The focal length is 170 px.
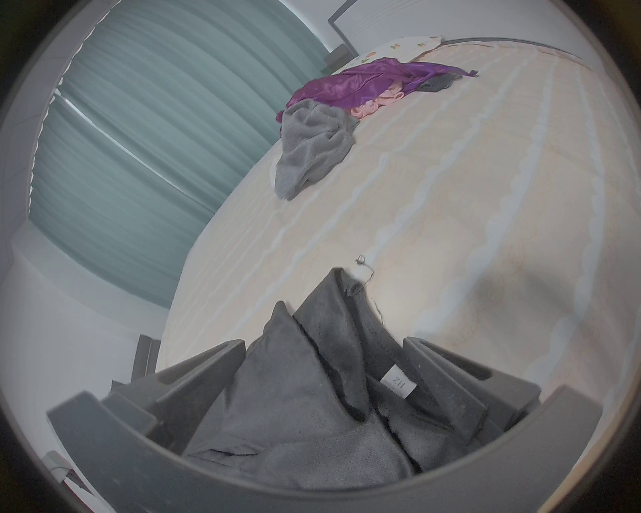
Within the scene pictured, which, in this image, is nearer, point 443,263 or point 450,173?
point 443,263

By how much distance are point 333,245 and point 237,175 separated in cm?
149.9

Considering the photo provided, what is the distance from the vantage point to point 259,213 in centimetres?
39.6

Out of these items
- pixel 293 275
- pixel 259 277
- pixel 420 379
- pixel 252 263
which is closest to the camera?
pixel 420 379

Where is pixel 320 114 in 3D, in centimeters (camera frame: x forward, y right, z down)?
(23.9, 0.1, -23.7)

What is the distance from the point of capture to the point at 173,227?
52.49 inches

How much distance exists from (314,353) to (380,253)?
0.099m

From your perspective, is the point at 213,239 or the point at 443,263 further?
the point at 213,239

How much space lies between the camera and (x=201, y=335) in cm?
31.2

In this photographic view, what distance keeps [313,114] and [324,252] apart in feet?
0.786

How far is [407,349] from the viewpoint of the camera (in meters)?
0.084

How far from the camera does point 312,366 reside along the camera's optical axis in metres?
0.116

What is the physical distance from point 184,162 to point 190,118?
0.352 metres

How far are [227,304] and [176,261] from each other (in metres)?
1.876

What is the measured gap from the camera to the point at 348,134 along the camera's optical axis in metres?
0.268

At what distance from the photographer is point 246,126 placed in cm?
110.2

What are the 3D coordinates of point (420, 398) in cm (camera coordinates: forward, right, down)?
(7.3, 5.8, 8.1)

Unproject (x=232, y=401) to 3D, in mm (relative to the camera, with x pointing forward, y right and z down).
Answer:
(148, -101, 166)

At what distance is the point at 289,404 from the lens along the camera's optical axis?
0.112 metres

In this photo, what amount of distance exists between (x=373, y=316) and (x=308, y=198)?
21.5 cm

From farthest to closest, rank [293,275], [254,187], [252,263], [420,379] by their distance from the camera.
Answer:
[254,187]
[252,263]
[293,275]
[420,379]

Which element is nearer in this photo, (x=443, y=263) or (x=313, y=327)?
(x=443, y=263)

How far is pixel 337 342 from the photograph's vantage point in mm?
118
